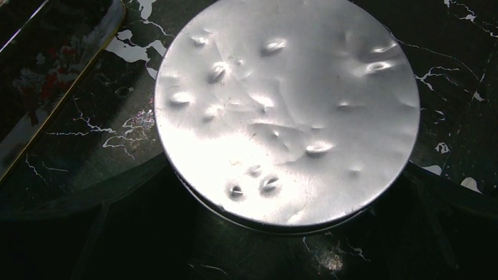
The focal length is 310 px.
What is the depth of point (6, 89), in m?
0.13
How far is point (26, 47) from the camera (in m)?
0.13
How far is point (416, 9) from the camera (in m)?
0.19
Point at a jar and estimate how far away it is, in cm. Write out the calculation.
Location: (286, 105)
Edge pixels: (174, 169), (400, 47)
Size in the image = √((400 − 174)² + (169 − 47)²) = 257 px
Actual size ≈ 7.9 cm
Distance = focal length × actual size / size in the image = 310 × 7.9 / 257 = 9.5 cm
